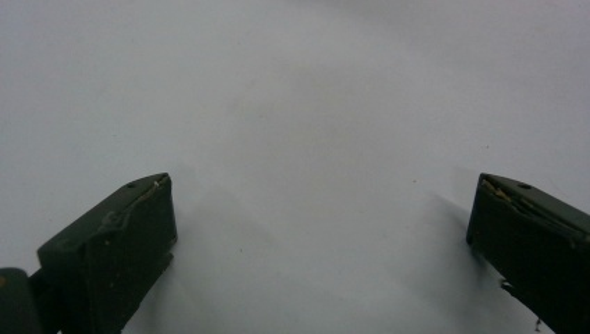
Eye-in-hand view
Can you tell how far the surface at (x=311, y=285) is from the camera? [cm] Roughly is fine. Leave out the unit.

9

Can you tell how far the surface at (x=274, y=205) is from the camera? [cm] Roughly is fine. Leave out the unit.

10

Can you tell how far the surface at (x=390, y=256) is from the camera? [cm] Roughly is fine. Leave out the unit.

9

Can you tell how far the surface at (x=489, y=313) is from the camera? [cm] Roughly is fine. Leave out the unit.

9

